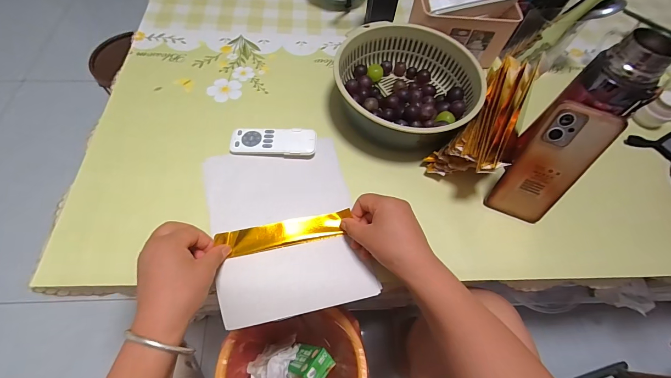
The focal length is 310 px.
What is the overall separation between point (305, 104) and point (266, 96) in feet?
0.222

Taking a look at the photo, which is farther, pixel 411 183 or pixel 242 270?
pixel 411 183

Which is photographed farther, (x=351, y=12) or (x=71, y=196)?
(x=351, y=12)

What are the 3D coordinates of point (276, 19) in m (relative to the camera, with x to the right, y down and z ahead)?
(-0.120, -0.345, 0.626)

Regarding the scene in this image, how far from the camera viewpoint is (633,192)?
22.53 inches

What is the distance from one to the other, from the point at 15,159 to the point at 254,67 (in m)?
1.015

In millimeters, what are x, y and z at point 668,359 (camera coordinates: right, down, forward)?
(931, 477, 860)

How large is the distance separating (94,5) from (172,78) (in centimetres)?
164.3

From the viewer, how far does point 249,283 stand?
0.383 metres

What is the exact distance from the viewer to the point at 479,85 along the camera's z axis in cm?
46.7

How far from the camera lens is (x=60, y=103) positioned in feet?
3.762

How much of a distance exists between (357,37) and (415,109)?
15.1 cm

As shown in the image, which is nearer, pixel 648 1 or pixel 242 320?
pixel 242 320

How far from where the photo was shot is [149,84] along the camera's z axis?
513 mm

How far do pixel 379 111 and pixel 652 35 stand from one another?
30.6 centimetres

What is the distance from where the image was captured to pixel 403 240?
0.336 metres

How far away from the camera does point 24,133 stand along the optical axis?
103.8 cm

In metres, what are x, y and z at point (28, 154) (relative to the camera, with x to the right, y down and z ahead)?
(-1.038, -0.118, 1.039)

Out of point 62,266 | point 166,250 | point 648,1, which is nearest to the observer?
point 166,250

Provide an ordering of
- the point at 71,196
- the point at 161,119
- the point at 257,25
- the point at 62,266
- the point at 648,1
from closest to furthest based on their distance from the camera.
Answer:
the point at 62,266 → the point at 71,196 → the point at 161,119 → the point at 257,25 → the point at 648,1

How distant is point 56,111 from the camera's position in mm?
1132

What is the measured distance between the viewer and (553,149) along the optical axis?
1.198ft

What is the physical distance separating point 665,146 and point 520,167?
0.339 meters
